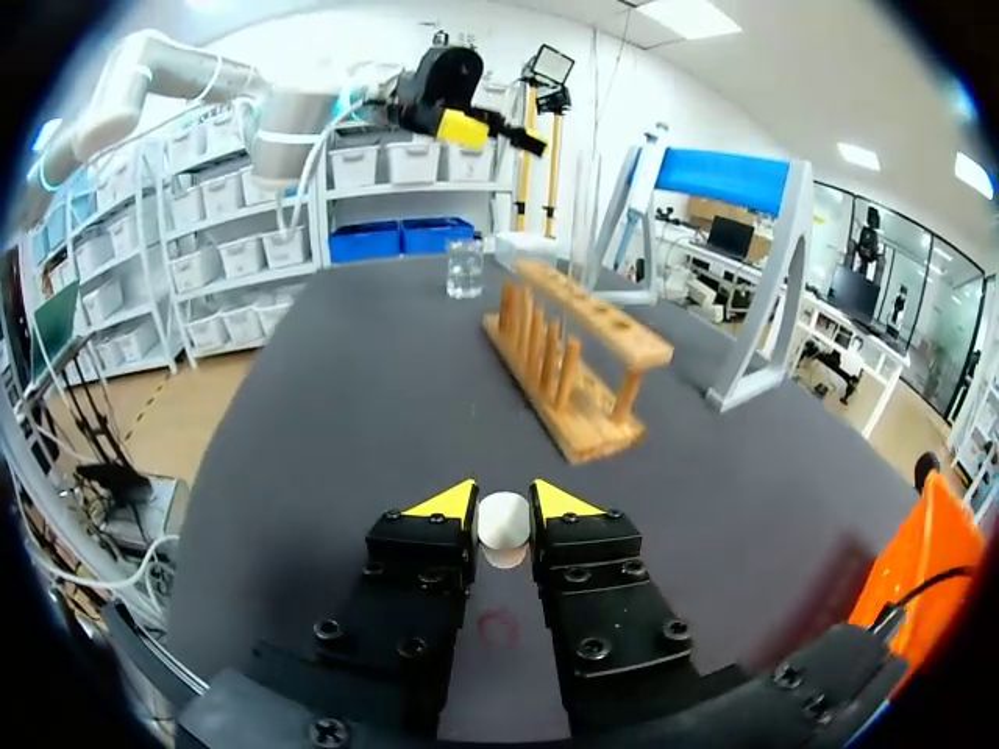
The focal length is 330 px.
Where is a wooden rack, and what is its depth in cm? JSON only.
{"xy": [590, 422], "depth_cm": 24.9}
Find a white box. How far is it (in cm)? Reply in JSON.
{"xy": [414, 163], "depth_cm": 147.4}
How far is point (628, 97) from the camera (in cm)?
206.5
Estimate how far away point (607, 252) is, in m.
2.795
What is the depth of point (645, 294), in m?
0.549
